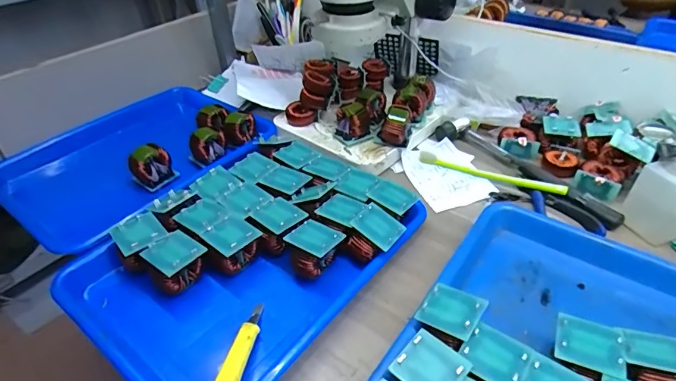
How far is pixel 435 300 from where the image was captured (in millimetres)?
366

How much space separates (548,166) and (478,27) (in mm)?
258

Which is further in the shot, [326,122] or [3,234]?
[3,234]

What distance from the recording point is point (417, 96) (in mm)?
604

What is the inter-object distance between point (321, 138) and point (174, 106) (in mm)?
310

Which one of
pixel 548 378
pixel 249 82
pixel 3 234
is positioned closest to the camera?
pixel 548 378

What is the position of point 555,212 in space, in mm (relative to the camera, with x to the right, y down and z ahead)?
(267, 27, 516)

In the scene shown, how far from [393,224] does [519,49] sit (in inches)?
15.31

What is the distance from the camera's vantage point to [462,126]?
646 millimetres

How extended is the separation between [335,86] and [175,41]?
0.301 meters

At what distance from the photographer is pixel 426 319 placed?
35.2 cm

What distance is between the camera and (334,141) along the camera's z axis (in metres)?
0.607

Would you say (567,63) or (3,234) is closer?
(567,63)

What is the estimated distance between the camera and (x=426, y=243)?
48.4 centimetres

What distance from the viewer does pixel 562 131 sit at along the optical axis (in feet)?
1.927

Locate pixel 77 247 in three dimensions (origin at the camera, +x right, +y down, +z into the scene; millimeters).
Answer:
(-278, 61, 448)

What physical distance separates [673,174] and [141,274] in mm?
574

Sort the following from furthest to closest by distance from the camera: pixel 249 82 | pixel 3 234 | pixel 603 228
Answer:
1. pixel 3 234
2. pixel 249 82
3. pixel 603 228

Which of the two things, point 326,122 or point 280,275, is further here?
point 326,122

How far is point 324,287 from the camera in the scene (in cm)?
43.1

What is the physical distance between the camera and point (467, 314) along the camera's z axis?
35.1 centimetres

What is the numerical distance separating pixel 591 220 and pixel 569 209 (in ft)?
0.087

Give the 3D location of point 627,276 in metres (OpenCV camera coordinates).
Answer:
(0.299, 0.089, 0.434)
